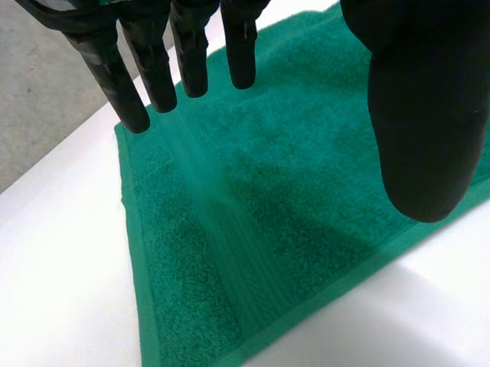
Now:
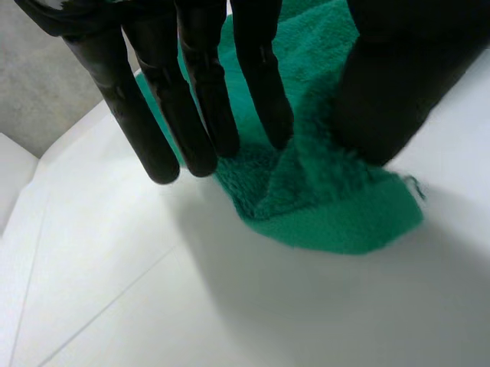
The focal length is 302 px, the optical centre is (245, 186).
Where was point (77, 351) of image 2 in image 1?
out of view
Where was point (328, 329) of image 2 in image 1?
out of view
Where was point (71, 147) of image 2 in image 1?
out of view
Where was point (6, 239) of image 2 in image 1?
out of view
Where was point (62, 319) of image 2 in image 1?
out of view
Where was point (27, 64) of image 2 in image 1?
out of view
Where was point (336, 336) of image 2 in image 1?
out of view
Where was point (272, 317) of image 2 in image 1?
out of view
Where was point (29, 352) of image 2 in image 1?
out of view
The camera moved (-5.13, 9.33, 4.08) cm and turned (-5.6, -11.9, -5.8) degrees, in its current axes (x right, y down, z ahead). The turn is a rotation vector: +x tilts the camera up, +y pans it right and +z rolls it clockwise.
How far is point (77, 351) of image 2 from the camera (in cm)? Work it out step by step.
Match in image 1: out of view, so can't triangulate
Depth ≈ 14.4 cm
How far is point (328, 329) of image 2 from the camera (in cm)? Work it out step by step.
Match in image 1: out of view, so can't triangulate
Depth ≈ 9.2 cm
